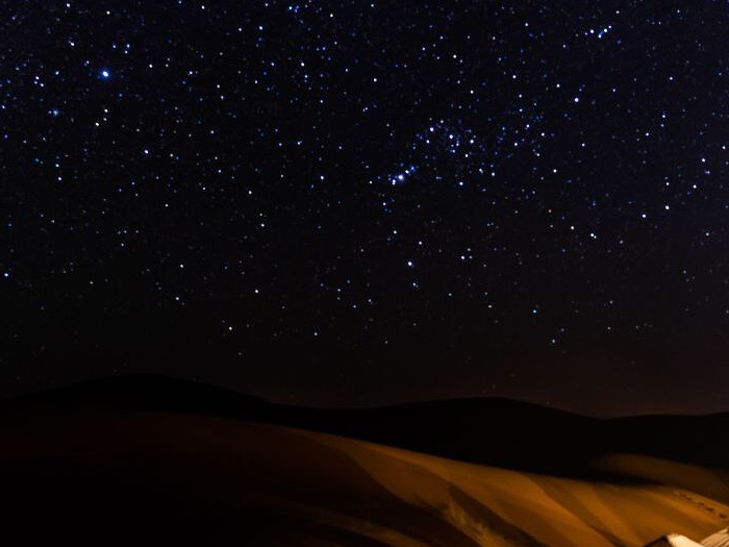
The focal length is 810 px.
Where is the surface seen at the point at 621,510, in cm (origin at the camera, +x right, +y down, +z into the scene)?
(952, 886, 3100)

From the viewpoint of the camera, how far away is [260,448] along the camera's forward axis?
27.8 metres

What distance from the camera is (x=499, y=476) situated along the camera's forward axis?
31815mm

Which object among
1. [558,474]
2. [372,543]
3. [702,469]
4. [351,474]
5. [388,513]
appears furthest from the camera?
[702,469]

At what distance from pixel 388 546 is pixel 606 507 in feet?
51.4

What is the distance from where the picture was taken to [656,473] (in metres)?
47.3

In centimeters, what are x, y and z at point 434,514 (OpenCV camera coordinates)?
(199, 692, 2336)

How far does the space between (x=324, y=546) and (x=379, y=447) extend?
632 inches

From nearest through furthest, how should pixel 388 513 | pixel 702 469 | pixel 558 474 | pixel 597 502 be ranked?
pixel 388 513 → pixel 597 502 → pixel 558 474 → pixel 702 469

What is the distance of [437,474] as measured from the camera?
2923 centimetres

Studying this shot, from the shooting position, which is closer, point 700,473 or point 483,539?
point 483,539

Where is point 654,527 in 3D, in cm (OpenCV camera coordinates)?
(1021, 904, 2950)

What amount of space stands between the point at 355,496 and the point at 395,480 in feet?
11.9

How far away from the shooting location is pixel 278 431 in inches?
1225

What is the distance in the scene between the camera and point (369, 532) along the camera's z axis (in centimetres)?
1872

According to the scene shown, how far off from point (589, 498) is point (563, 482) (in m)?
1.82

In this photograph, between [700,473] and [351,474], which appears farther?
[700,473]

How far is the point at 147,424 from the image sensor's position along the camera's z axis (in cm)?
3001

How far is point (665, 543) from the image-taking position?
1358 cm

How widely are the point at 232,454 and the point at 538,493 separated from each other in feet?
38.3

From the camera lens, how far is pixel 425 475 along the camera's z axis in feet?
93.4

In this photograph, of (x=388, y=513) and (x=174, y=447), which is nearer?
(x=388, y=513)

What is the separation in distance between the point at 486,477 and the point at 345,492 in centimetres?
914
